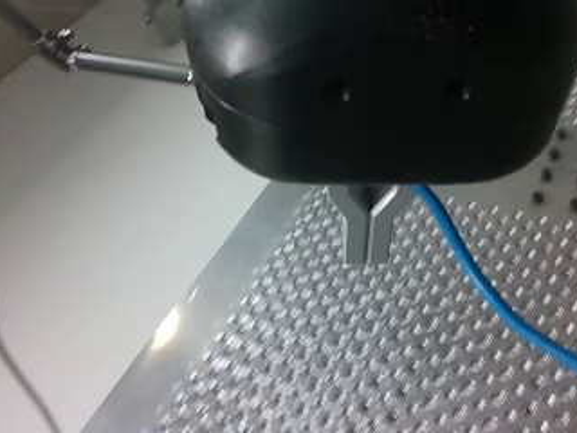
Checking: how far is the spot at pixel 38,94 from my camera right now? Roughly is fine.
approximately 2.3 meters
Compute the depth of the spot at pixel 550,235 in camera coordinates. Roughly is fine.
approximately 0.4 meters
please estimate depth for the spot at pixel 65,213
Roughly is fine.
approximately 1.7 meters
